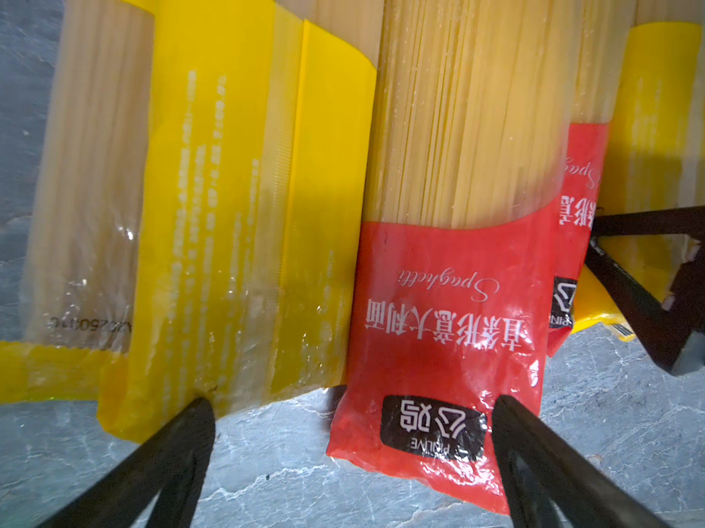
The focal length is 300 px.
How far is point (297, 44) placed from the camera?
92 mm

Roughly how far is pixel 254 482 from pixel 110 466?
0.201 feet

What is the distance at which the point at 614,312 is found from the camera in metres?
0.145

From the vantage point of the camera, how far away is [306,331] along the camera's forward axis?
10.9 cm

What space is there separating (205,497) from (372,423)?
8.7 cm

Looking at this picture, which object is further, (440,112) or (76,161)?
(440,112)

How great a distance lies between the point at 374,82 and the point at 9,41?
14.1 cm

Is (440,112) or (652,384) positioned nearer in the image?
(440,112)

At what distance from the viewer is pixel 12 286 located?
0.117 meters

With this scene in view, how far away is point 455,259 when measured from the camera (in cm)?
11.8

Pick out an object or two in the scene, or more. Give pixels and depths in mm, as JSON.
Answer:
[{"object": "yellow bag", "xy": [229, 205], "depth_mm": 87}]

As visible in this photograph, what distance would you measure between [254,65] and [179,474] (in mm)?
111

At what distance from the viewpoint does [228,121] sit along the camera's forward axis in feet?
0.278

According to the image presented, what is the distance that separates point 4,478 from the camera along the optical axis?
12.2cm

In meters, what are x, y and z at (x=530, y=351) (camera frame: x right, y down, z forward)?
(0.071, 0.032, 0.118)

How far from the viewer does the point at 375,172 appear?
0.123 metres

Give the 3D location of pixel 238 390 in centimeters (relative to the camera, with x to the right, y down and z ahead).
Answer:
(-3.7, 3.8, 9.7)

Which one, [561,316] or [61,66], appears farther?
[561,316]
